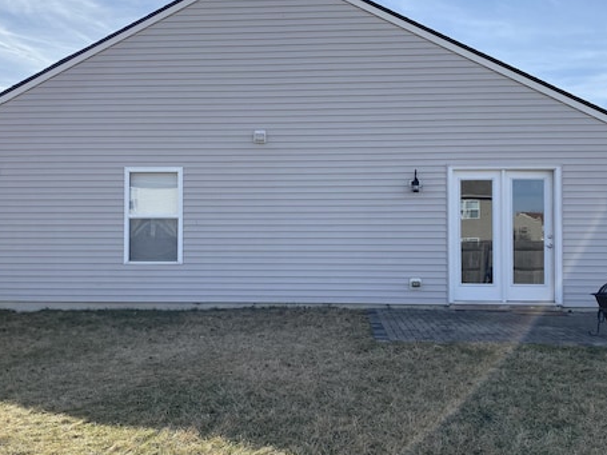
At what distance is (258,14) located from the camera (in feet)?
28.8

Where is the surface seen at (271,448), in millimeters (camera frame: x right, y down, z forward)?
(-216, 1478, 3346)

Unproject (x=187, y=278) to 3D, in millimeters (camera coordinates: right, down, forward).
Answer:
(-1999, 870, 8576)

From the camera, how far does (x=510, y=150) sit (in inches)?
334

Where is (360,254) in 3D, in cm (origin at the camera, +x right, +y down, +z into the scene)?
(96, 45, 851)

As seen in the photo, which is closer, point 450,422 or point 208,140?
point 450,422

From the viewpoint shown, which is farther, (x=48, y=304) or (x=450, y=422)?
(x=48, y=304)

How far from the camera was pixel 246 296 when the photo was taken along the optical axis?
8564 mm

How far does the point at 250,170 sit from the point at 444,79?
3.62 m

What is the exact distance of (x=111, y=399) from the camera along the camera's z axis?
429cm

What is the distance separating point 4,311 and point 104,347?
3.47m

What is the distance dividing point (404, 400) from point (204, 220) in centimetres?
526

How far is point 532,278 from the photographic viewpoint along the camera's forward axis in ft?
28.0

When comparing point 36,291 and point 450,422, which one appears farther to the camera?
point 36,291

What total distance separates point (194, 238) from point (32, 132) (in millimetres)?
3435

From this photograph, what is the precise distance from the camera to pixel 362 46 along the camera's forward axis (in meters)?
8.70

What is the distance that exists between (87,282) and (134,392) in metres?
4.77

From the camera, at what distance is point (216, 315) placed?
26.1ft

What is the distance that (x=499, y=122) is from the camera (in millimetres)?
8519

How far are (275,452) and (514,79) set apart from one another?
24.5ft

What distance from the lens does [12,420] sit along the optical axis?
3.81 metres
